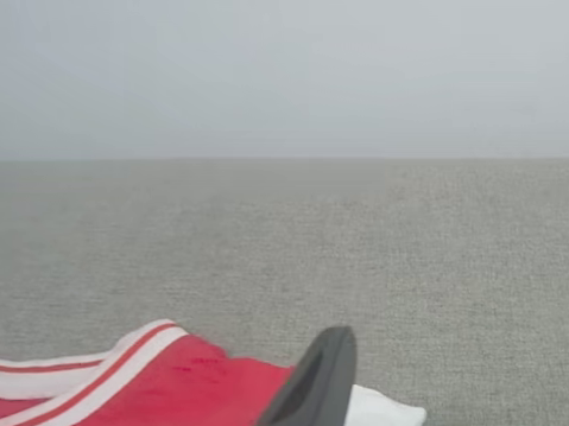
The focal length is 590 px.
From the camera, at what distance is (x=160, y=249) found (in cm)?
36.1

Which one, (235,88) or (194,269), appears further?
(235,88)

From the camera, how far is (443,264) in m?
0.313

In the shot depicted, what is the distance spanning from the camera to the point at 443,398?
252mm

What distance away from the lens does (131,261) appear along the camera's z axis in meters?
0.357

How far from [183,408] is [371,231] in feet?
0.458

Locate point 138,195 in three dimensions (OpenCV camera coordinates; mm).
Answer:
(-88, -10, 410)

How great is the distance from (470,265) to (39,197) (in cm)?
27.6

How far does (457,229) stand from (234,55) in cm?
28.9

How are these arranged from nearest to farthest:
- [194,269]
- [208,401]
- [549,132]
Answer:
[208,401] < [194,269] < [549,132]

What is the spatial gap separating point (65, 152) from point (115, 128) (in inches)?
2.35

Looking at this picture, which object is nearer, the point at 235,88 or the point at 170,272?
the point at 170,272

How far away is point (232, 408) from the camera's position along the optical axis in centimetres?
26.0

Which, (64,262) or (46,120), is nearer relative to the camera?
(64,262)

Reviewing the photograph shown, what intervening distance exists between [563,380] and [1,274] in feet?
0.994

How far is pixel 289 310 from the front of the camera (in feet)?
1.011

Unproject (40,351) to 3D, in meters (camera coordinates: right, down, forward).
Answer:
(-0.112, 0.067, 0.317)

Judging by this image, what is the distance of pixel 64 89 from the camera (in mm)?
592

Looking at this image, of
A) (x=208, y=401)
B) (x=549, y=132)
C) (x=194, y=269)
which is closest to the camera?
(x=208, y=401)

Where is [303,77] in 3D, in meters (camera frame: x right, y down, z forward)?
(0.018, -0.119, 0.543)

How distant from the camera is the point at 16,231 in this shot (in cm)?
39.8

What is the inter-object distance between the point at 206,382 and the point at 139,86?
0.369 metres

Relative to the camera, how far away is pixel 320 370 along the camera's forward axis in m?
0.095
